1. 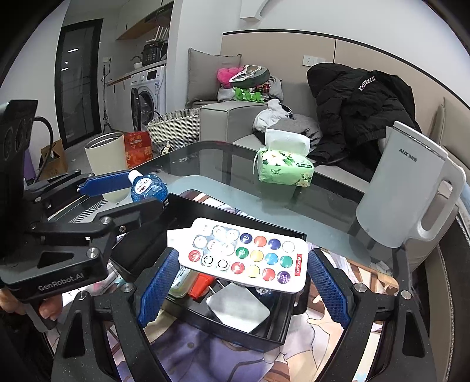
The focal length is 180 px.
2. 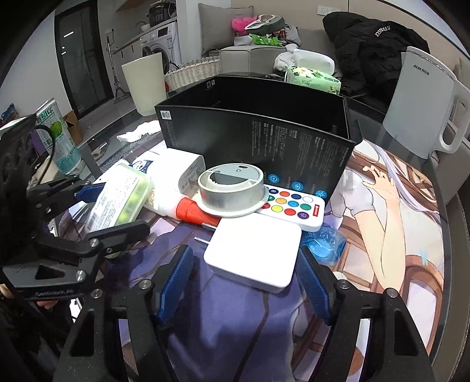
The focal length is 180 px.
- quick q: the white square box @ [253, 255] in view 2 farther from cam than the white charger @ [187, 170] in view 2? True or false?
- false
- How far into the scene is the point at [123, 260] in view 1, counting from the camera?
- approximately 6.2 inches
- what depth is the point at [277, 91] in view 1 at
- approximately 42.9 inches
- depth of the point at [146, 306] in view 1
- approximately 2.4 inches
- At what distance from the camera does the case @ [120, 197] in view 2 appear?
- approximately 4.8 inches
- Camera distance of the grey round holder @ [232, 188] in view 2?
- approximately 4.9 inches
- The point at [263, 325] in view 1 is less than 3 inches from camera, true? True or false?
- false
